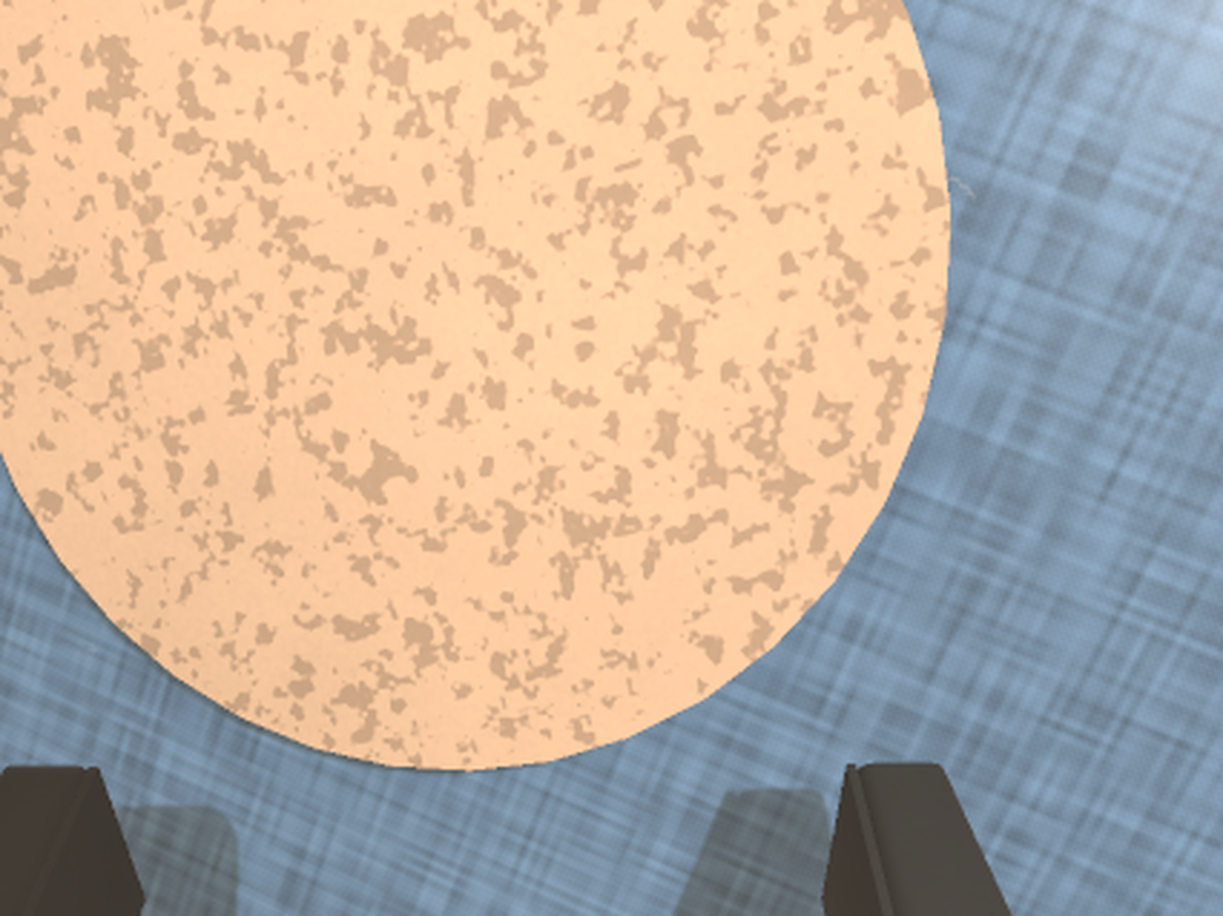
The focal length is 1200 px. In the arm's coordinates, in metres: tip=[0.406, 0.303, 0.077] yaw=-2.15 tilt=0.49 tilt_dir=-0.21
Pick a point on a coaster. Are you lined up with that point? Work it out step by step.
Coaster: at (452, 308)
Going straight down, the gripper lands at: (533, 756)
Gap right in the image ≈ -0.007 m
Gap up in the image ≈ 0.048 m
Image right, in the arm's axes = (cos(yaw), sin(yaw)) = (cos(-2.15), sin(-2.15)) = (-0.547, -0.837)
Image up, in the arm's axes = (-sin(yaw), cos(yaw)) = (0.837, -0.547)
Move = gap right · image right + gap up · image up = -0.007 · (-0.547, -0.837) + 0.048 · (0.837, -0.547) = (0.044, -0.020) m
New position = tip + move = (0.406, 0.303) + (0.044, -0.020) = (0.450, 0.283) m
Length of the move = √(0.044² + (-0.020)²) = 0.048 m
Lined up (within 0.02 m)? 0.048 ≥ 0.02, so no
